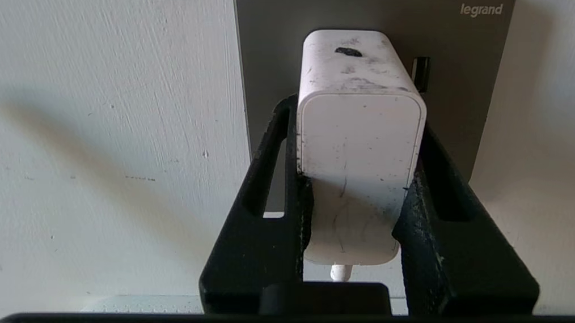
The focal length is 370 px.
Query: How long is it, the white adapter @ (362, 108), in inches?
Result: About 2.8 in.
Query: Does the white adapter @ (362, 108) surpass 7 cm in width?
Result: No.
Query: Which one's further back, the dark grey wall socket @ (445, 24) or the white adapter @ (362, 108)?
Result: The dark grey wall socket.
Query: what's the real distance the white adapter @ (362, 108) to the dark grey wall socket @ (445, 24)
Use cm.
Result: About 5.1 cm.
